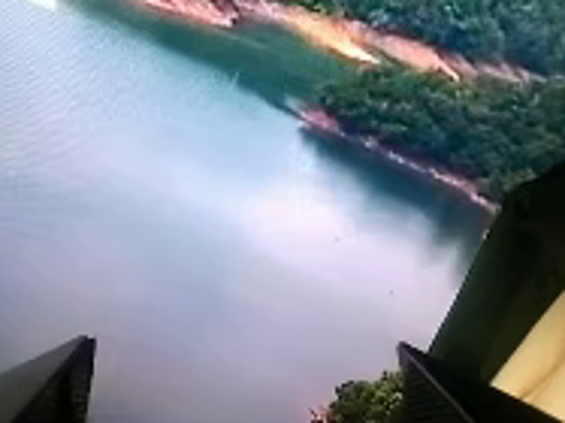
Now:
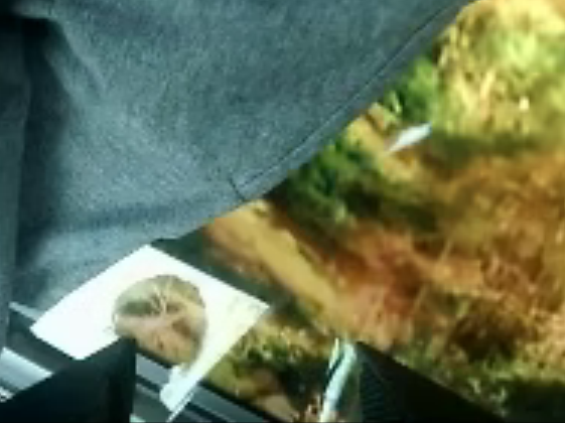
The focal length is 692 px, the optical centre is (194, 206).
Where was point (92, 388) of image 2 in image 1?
on the gripper
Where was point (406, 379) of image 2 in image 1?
on the gripper
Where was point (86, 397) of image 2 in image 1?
on the gripper
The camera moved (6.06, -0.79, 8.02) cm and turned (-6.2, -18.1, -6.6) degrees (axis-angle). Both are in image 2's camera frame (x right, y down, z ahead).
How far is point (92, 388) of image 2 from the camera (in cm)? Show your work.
Same point in image 1: it moves with the camera, so can't triangulate
Depth by eye ≈ 13.1 cm
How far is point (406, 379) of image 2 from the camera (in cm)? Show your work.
Same point in image 1: it moves with the camera, so can't triangulate
Depth by eye ≈ 13.6 cm
